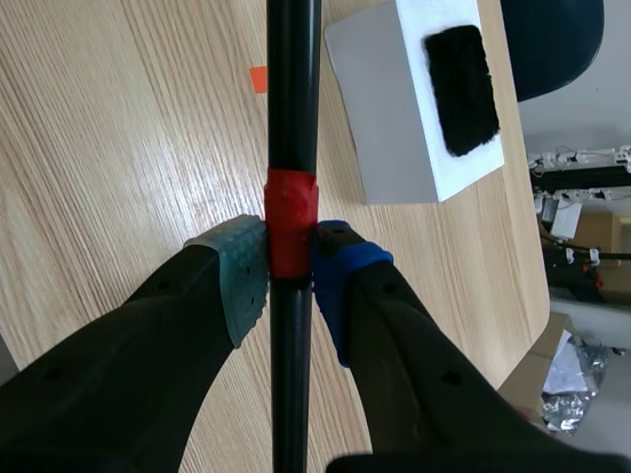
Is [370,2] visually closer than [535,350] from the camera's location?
Yes

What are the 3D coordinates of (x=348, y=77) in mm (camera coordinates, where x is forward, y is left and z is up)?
(369, -27, 134)

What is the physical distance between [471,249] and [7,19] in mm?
469

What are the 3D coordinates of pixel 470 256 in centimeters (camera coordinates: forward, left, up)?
(52.1, -18.3, -2.3)

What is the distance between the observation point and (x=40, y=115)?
24.4 cm

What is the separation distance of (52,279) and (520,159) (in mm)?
566

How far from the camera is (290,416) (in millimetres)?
140

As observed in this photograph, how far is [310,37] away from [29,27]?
21.3cm

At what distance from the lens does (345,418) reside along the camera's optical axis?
15.75 inches

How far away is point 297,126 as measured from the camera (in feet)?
0.364

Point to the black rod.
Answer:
(293,66)

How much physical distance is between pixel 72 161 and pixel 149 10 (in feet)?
0.351

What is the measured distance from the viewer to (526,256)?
0.617 meters

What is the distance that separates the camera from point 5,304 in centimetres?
23.8

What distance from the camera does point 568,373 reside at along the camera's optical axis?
1987 millimetres

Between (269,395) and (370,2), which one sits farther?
(370,2)

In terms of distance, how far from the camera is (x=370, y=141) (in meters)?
0.377
